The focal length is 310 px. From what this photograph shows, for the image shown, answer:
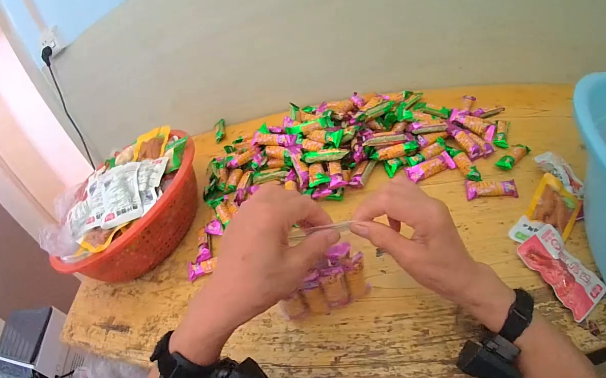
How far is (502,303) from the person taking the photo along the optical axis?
243 millimetres

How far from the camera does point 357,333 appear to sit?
33.7cm

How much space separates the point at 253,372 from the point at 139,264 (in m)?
0.325

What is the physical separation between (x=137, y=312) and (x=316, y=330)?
32.0 cm

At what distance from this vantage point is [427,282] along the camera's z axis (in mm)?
261

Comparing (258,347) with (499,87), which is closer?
(258,347)

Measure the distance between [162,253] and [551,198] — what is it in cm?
64.5

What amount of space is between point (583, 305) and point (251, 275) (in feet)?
1.271

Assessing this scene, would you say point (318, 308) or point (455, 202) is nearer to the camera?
point (318, 308)

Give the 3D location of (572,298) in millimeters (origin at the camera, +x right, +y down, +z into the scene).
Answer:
(330, 120, 258)

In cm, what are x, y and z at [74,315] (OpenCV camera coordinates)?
(-48.1, 25.0, 48.9)

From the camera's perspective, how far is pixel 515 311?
0.228 m

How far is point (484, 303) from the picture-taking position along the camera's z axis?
24.8 centimetres

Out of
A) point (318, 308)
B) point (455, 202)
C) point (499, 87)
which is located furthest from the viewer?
point (499, 87)

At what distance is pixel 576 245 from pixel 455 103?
44.5 cm

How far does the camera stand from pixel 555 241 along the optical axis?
0.323 meters

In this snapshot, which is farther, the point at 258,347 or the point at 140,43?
the point at 140,43

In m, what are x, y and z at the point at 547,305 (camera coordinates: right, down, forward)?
(0.301, 0.131, 0.277)

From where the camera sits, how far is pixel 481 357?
0.218m

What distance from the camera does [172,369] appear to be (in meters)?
0.205

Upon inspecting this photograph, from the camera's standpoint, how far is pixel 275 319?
0.376m

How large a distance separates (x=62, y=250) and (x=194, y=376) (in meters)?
0.392

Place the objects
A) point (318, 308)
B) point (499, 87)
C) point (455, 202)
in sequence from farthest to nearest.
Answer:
point (499, 87)
point (455, 202)
point (318, 308)
